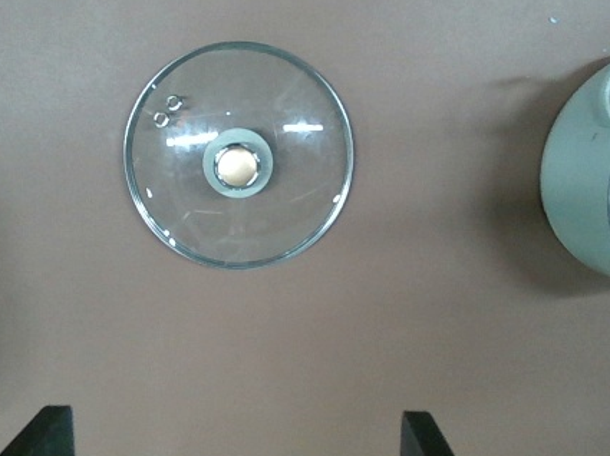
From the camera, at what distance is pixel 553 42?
59.5 cm

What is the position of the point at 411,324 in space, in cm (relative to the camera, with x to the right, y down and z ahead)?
(12.2, 11.2, 65.0)

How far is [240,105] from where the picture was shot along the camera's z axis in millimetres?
574

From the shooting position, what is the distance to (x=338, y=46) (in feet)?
1.877

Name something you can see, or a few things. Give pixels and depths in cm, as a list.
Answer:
- pot (577, 190): 54.5 cm
- lid (237, 154): 52.9 cm

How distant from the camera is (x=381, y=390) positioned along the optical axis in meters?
0.665

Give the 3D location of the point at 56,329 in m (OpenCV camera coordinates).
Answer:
(-0.279, 0.113, 0.606)

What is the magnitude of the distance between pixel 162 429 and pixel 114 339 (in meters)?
0.127

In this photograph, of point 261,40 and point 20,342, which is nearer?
point 261,40

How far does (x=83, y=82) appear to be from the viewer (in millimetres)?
552

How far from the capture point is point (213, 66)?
56.2 centimetres

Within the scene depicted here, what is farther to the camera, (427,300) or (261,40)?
(427,300)

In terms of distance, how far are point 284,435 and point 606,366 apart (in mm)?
398

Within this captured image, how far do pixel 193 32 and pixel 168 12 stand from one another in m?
0.030

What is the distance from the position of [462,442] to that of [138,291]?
17.08 inches

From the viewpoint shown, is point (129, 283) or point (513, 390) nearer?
point (129, 283)

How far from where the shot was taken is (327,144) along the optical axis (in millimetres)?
593

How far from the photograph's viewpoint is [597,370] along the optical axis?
69.0 centimetres
